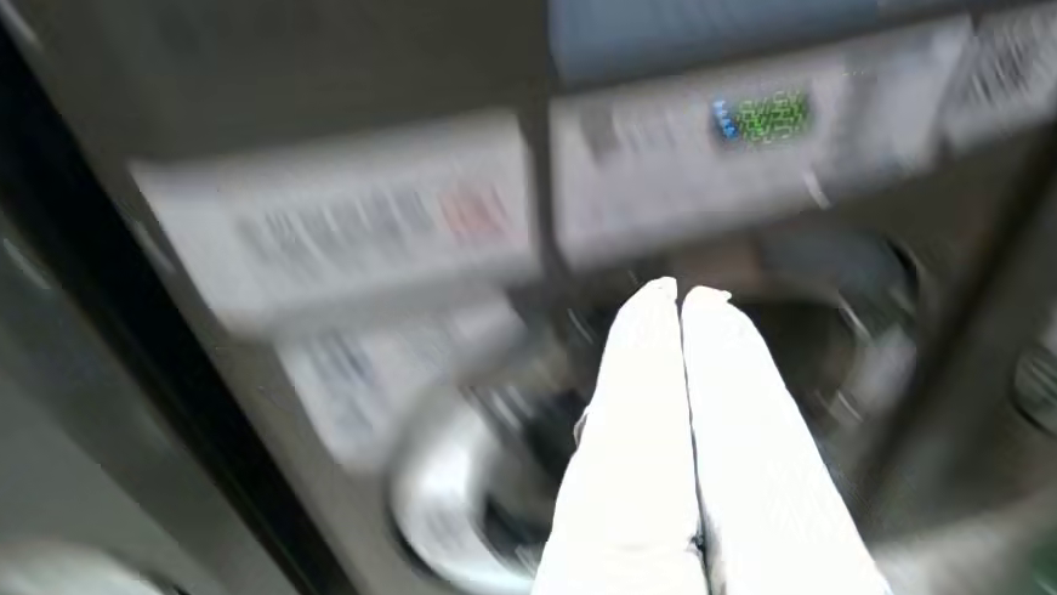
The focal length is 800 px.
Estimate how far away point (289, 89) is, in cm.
36.0
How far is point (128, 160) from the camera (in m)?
0.37
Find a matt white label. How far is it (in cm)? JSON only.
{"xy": [328, 225], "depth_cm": 42.7}
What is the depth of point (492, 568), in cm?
83.1
